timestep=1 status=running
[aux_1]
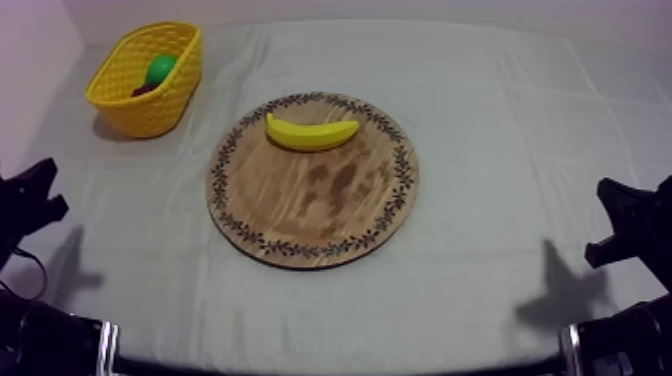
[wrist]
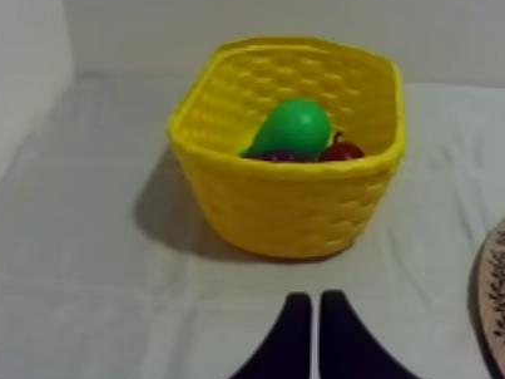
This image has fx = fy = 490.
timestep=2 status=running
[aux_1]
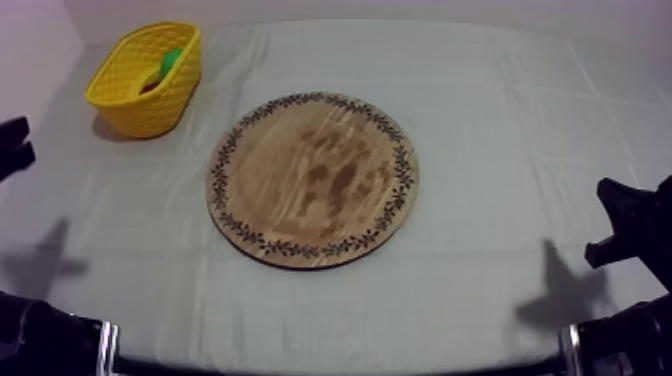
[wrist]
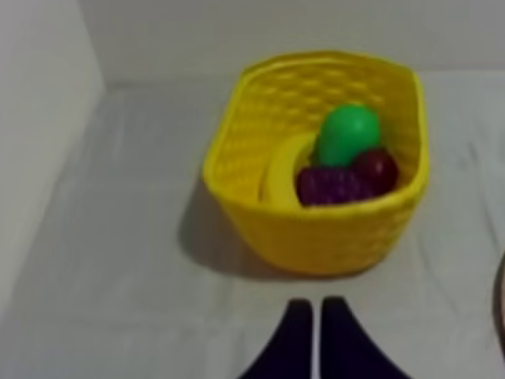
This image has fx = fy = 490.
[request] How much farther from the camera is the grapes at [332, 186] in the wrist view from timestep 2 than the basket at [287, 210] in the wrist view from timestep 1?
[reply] 106 millimeters
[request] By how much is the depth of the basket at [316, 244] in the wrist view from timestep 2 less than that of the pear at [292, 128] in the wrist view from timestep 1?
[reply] 65 millimeters
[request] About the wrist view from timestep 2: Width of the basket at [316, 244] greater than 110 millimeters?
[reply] yes
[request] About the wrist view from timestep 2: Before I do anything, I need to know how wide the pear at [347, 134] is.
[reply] 64 millimeters
